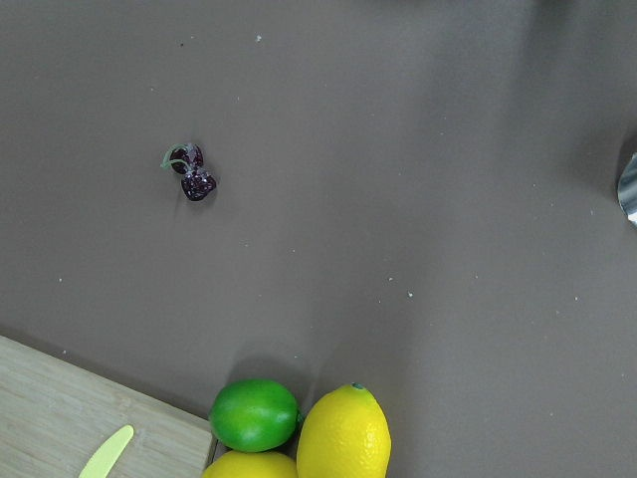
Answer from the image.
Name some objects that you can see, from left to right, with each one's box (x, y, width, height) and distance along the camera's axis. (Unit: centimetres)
wooden cutting board: [0, 336, 212, 142]; 41.6 cm
yellow-green knife: [79, 425, 55, 53]; 40.0 cm
dark red cherry: [168, 143, 35, 31]; 38.4 cm
green lime: [209, 379, 91, 73]; 34.1 cm
yellow lemon: [297, 383, 94, 95]; 32.0 cm

